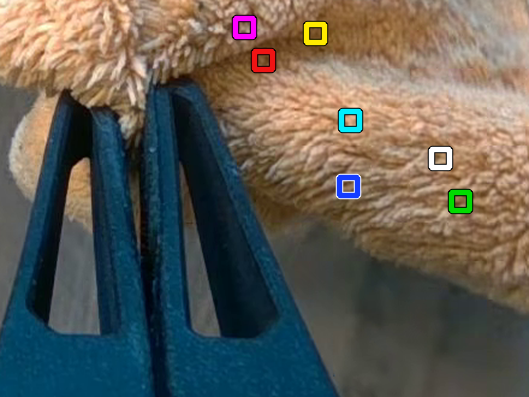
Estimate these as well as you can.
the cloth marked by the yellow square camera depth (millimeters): 140
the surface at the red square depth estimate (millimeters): 136
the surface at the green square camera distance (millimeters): 136
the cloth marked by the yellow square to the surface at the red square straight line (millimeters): 11
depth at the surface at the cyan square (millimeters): 134
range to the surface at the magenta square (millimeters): 125
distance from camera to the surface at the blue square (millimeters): 135
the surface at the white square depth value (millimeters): 135
